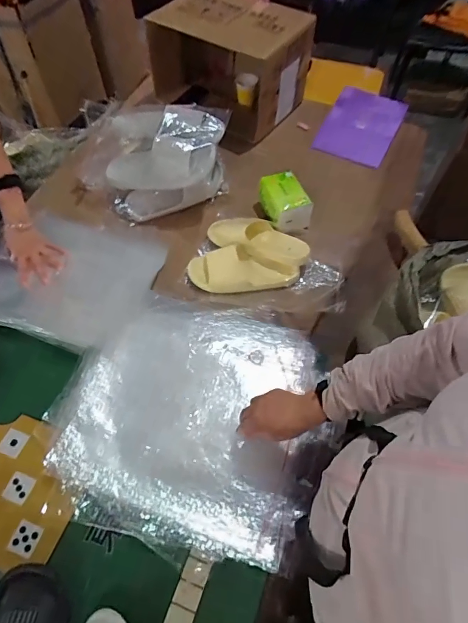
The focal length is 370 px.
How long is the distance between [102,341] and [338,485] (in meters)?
0.500

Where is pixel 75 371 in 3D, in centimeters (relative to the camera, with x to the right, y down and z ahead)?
(-30.3, 11.5, 70.6)

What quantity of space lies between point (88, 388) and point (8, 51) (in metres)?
1.554

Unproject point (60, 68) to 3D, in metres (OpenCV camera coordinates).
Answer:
(-0.724, -1.016, 1.547)

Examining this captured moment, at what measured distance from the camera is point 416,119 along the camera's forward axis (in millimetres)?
1869

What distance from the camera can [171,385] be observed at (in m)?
0.684

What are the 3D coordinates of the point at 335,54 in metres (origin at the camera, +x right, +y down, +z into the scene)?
(0.521, -1.318, 1.898)

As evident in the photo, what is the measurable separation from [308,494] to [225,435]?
165mm

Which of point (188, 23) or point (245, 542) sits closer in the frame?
point (245, 542)

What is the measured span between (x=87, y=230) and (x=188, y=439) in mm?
566

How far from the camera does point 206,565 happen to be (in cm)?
56.0

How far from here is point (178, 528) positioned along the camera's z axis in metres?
0.569

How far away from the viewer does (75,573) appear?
55.5 cm

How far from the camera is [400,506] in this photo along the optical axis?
0.258 metres

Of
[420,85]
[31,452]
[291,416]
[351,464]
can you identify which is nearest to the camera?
[351,464]

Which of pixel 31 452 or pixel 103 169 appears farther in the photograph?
pixel 103 169

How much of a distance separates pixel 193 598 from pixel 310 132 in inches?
45.08

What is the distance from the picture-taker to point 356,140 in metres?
1.049

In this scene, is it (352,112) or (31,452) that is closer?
(31,452)

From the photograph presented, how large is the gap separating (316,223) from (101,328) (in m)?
0.518

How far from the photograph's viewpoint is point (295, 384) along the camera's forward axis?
0.691m

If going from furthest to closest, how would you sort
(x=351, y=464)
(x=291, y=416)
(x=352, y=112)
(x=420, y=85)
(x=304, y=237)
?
(x=420, y=85)
(x=352, y=112)
(x=304, y=237)
(x=291, y=416)
(x=351, y=464)

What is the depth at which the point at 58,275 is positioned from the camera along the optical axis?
0.814m
